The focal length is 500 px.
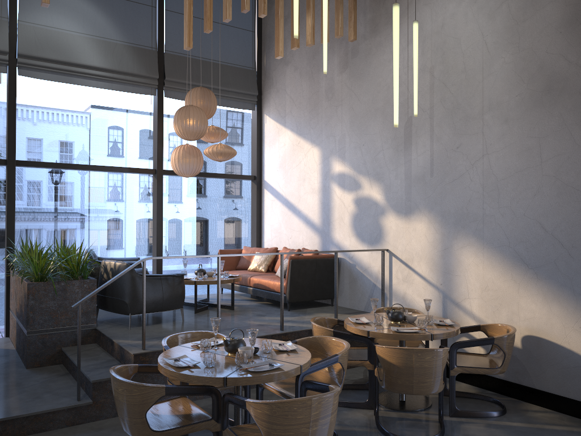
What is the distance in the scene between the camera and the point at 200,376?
10.3 feet

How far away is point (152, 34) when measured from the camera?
7.94m

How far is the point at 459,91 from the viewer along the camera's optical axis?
18.1ft

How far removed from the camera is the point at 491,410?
4624 millimetres

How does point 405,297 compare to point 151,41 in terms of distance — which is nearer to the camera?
point 405,297

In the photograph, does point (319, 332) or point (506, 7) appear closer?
point (319, 332)

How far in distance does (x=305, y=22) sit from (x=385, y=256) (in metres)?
4.00

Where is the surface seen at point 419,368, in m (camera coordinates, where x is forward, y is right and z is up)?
(3.85, 0.99, -1.15)

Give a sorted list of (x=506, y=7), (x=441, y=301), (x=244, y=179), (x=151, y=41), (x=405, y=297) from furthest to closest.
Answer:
(x=244, y=179) → (x=151, y=41) → (x=405, y=297) → (x=441, y=301) → (x=506, y=7)

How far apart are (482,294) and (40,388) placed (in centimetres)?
444

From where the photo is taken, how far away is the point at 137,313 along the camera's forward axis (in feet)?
18.3

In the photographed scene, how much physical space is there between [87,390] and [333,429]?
2.61 metres

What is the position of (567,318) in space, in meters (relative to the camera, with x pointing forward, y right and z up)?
(4.53, 2.50, -0.90)

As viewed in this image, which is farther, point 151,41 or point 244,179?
point 244,179

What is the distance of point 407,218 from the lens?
614cm

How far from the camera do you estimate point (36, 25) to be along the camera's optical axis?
23.0 ft

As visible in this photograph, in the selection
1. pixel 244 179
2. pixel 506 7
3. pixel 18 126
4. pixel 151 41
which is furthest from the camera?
pixel 18 126

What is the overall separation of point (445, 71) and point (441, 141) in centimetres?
78

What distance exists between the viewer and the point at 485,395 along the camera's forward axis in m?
4.88

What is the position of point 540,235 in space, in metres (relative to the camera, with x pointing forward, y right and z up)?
(4.75, 2.36, -0.16)

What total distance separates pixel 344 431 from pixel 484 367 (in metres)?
1.41

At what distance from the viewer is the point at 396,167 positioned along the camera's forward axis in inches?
248

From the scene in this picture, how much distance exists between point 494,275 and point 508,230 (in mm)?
481
